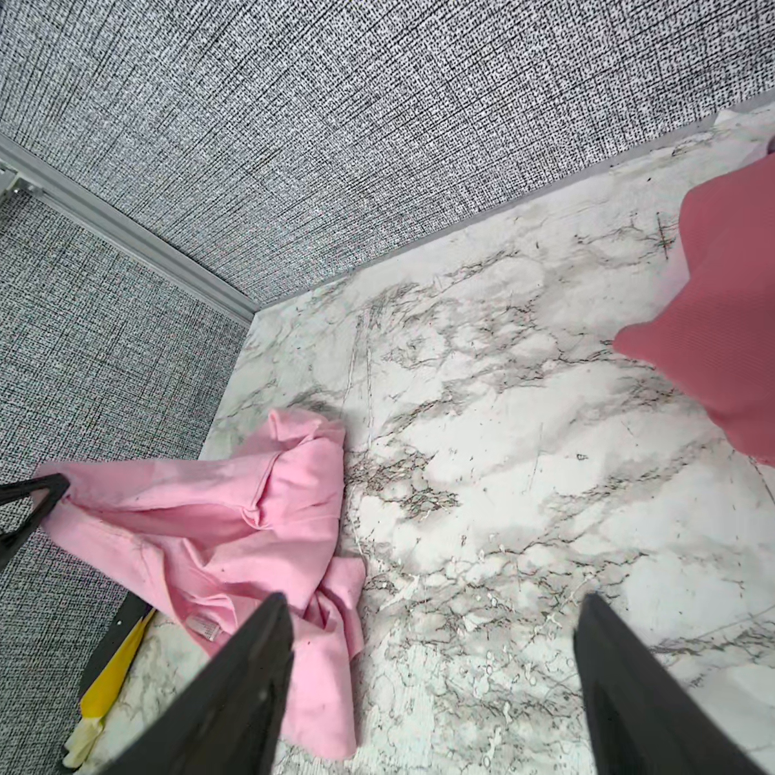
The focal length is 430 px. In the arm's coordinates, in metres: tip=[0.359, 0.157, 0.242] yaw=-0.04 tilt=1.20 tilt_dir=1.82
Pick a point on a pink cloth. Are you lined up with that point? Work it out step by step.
Pink cloth: at (206, 534)
Spot straight below the gripper: (674, 674)
Gap right in the image ≈ -0.397 m
Gap up in the image ≈ 0.129 m
Image right, in the arm's axes = (cos(yaw), sin(yaw)) = (cos(-0.04), sin(-0.04)) = (0.999, -0.040)
Image up, in the arm's axes = (-sin(yaw), cos(yaw)) = (0.040, 0.999)
Move = gap right × image right + gap up × image up = -0.397 × (0.999, -0.040) + 0.129 × (0.040, 0.999) = (-0.391, 0.145) m
Target = tip + move = (0.359, 0.157) + (-0.391, 0.145) = (-0.032, 0.302) m
Distance to move = √((-0.391)² + 0.145²) = 0.417 m
Lined up (within 0.02 m)? 0.417 ≥ 0.02, so no
